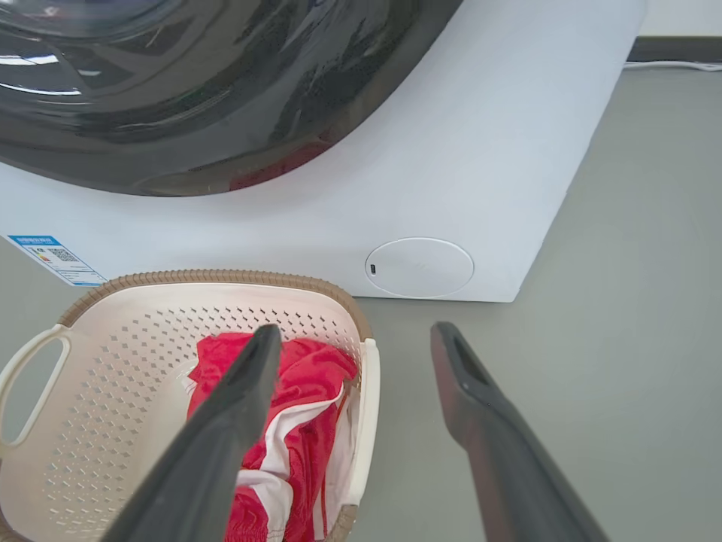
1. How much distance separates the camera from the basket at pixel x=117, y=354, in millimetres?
Close to 369 millimetres.
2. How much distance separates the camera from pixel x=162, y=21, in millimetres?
Close to 209 millimetres.
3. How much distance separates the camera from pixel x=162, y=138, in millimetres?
Close to 245 millimetres.
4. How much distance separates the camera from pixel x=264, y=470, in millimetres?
Close to 269 millimetres.
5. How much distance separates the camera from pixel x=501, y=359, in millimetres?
Close to 409 millimetres.
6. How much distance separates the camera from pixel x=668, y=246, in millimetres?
Close to 470 millimetres.
